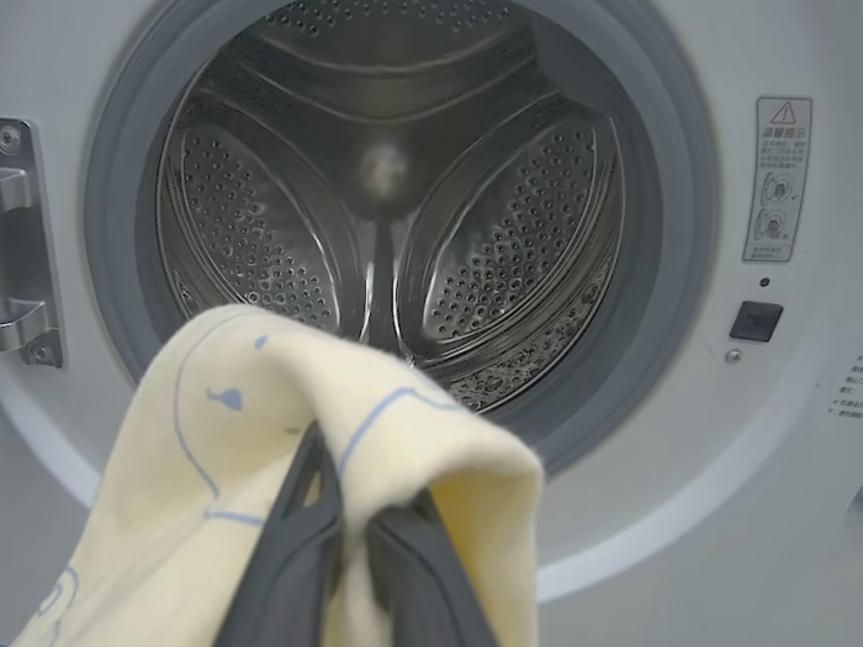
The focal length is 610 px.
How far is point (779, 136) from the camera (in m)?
0.273
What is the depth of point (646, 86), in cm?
25.9
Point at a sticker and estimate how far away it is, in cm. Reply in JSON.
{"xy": [782, 110], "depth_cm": 26.8}
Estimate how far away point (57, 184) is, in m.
0.275
